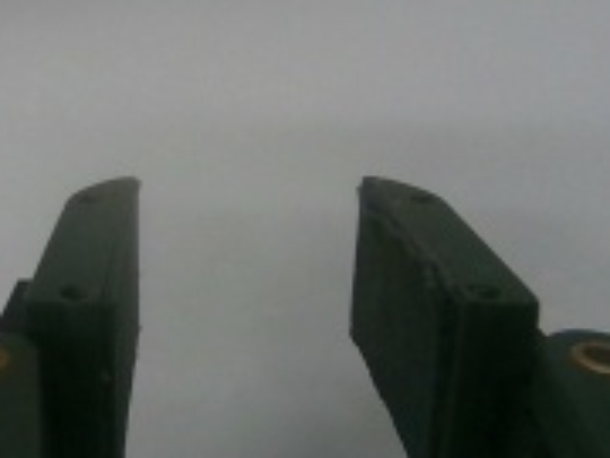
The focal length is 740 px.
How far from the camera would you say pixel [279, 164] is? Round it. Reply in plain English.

The camera is separated from pixel [279, 164] by 15 cm.

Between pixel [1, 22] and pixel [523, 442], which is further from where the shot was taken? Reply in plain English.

When pixel [523, 442] and pixel [1, 22] are compared by camera distance, the farther is pixel [1, 22].

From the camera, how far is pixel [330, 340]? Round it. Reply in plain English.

Relative to the camera, pixel [330, 340] sits at a depth of 13 cm.

